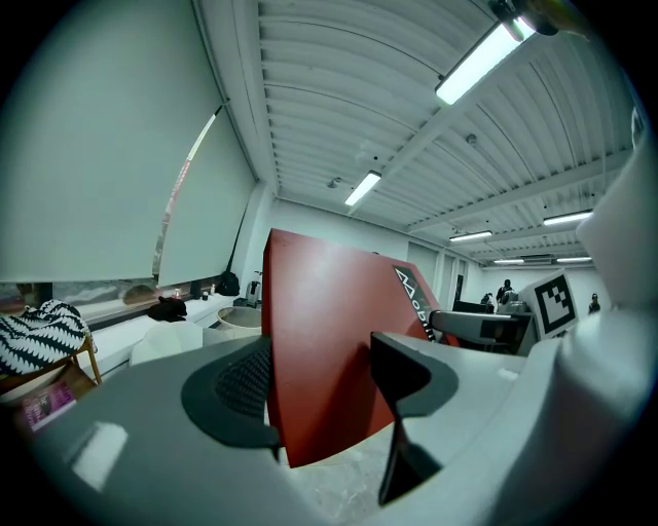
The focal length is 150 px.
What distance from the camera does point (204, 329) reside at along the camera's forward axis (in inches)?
40.68

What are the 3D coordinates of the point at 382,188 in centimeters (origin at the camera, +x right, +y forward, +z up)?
(116.1, 273.8, 139.2)

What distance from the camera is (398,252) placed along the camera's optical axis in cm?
430.3

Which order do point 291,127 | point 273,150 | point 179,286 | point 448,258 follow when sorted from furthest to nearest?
point 448,258, point 273,150, point 291,127, point 179,286

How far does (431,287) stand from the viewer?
464.5cm

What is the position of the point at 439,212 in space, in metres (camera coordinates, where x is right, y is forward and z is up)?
(2.629, 2.942, 1.088)

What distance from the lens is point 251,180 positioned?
2.464m

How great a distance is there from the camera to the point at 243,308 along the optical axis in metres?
1.777

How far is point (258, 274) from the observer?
3.419 m

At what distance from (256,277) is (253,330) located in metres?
2.261

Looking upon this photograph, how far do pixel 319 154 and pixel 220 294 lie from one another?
2.733 meters

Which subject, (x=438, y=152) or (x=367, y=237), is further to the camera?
(x=367, y=237)

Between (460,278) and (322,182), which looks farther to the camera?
(460,278)

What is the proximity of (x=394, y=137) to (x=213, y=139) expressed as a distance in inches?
80.79

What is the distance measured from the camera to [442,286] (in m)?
4.741

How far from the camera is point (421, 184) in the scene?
2.268 m

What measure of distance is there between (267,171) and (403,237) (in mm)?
4020

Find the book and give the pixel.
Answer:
(329, 349)
